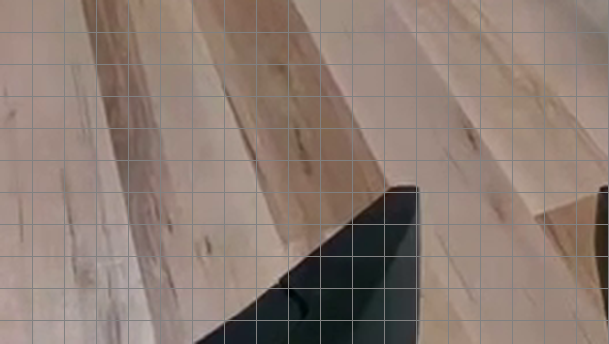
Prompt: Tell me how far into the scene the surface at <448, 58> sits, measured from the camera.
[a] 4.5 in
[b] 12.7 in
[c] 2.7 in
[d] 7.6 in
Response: b

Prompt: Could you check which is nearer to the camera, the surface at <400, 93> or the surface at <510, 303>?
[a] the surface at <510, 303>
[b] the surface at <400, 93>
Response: a

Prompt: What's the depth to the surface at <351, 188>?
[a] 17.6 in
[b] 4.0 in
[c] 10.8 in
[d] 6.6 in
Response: c

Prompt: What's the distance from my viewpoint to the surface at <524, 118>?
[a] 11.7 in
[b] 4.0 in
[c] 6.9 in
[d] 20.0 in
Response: a

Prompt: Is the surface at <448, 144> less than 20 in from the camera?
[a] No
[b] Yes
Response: b

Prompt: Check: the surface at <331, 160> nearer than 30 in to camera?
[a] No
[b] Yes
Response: b

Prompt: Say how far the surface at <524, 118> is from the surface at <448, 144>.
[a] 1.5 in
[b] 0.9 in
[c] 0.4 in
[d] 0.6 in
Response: a

